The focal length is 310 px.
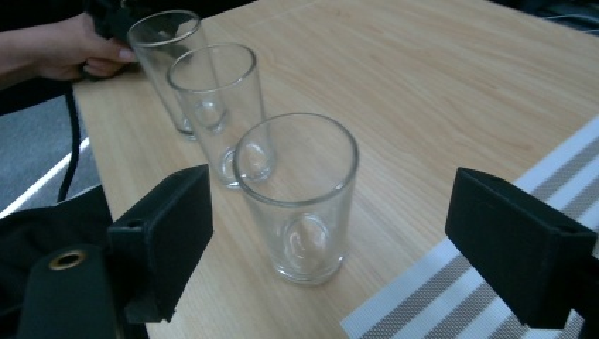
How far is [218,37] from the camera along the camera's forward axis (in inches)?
18.50

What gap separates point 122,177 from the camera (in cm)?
29.9

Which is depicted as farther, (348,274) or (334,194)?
(348,274)

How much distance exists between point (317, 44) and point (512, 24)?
28.0cm

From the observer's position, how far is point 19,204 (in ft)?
3.573

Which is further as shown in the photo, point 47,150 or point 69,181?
point 47,150

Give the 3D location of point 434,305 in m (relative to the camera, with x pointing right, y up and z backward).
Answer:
(0.091, -0.091, -0.204)

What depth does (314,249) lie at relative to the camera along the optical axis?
0.570ft

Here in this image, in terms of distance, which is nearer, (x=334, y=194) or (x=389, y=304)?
(x=334, y=194)

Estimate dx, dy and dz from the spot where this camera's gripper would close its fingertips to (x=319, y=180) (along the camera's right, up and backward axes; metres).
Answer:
(0.005, 0.002, -0.088)

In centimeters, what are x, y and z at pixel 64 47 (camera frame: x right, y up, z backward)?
(-28.0, 14.7, -36.4)

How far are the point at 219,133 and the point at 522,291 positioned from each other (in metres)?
0.191

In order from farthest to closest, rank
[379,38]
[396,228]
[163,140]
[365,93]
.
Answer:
[379,38] > [365,93] > [163,140] > [396,228]

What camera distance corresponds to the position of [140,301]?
0.067 m

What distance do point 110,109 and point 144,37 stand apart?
14.8 cm

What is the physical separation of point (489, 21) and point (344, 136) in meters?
0.430

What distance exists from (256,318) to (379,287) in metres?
0.088

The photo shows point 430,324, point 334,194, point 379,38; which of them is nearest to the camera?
point 334,194

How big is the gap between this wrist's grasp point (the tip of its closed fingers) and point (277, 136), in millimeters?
72

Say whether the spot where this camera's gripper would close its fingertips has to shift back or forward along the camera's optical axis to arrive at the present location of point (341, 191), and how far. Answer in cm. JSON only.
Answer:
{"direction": "forward", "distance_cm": 2.5}

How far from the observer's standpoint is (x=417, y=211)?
0.252m

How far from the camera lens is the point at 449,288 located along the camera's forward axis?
21.0 cm

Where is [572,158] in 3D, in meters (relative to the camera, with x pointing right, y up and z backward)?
(0.247, 0.010, -0.273)

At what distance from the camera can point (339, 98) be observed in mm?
353

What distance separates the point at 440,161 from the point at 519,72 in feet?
0.616

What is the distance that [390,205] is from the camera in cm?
25.7

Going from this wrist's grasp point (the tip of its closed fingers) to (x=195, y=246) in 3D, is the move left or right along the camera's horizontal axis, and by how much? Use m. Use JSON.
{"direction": "left", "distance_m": 0.038}
